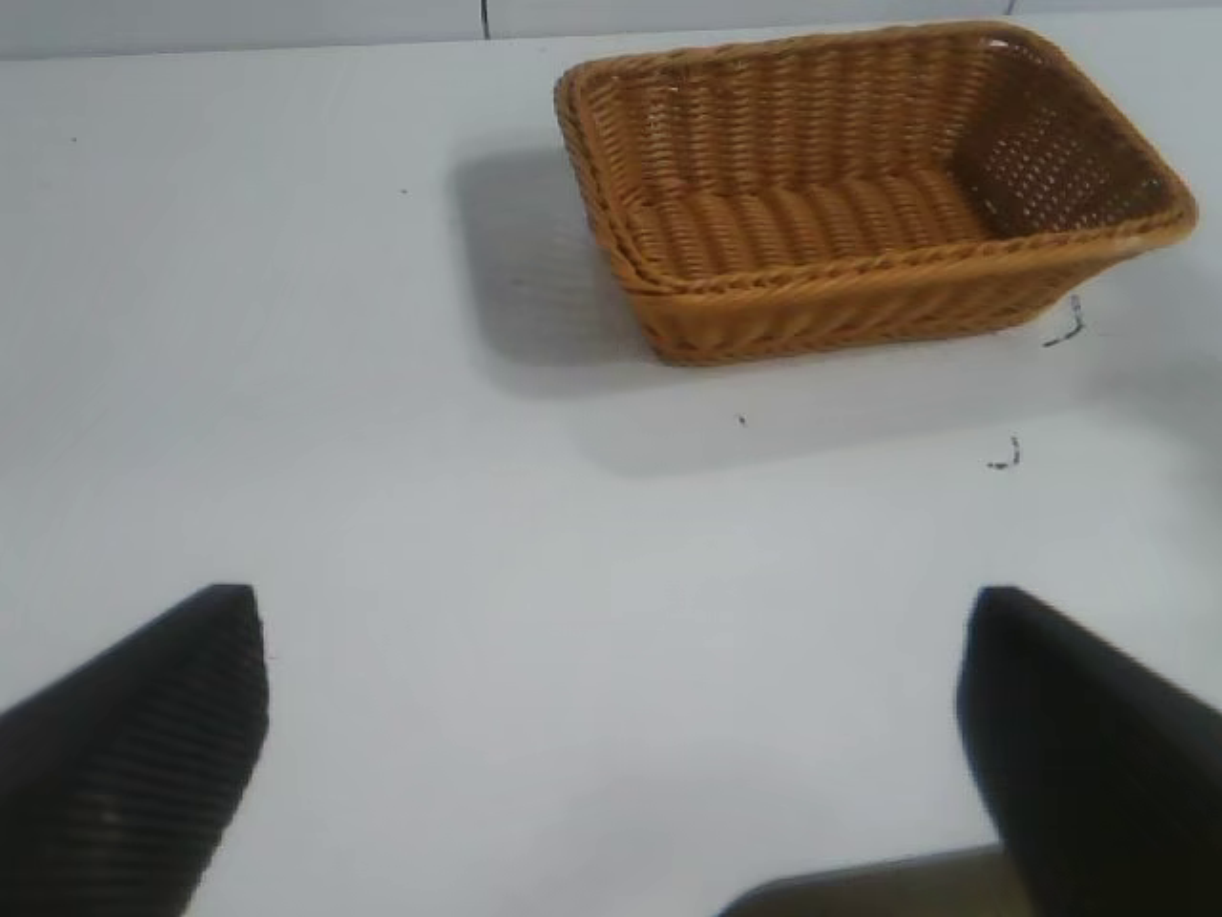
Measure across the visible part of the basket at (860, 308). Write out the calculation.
Physical size ≈ 25.6 cm
Edges: (589, 220), (1160, 153)
Size in pixels = √((1160 − 589)² + (220 − 153)²) = 575 px
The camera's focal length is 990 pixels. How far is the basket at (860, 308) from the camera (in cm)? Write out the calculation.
Distance = focal length × physical size / size in pixels = 990 × 25.6 / 575 = 44.1 cm
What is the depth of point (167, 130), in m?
0.554
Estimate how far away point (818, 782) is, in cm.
34.5
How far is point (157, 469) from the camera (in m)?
0.412
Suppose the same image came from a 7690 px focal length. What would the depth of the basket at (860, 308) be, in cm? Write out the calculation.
Distance = focal length × physical size / size in pixels = 7690 × 25.6 / 575 = 342.4 cm
